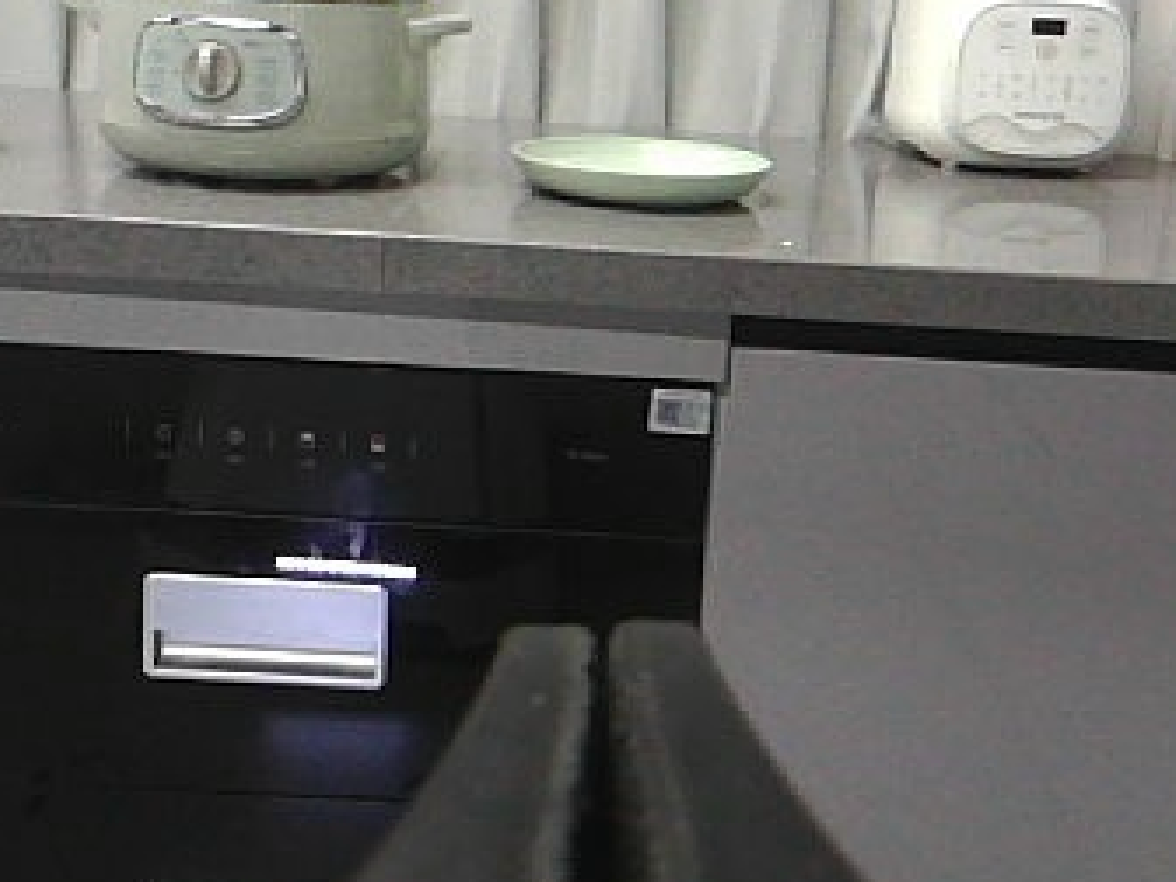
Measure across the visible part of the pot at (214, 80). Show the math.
Real span ≈ 22.8 cm
Endpoints: (99, 74), (424, 91)
Apparent span = √((424 - 99)² + (91 - 74)²) = 325 px
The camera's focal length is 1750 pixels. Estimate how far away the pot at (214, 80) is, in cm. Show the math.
Depth = focal length · real span / apparent span = 1750 · 22.8 / 325 = 122.8 cm
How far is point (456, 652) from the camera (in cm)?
119.8
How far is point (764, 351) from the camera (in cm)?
113.8
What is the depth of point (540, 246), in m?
1.109
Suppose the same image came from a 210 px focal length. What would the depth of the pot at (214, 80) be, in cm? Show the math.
Depth = focal length · real span / apparent span = 210 · 22.8 / 325 = 14.7 cm
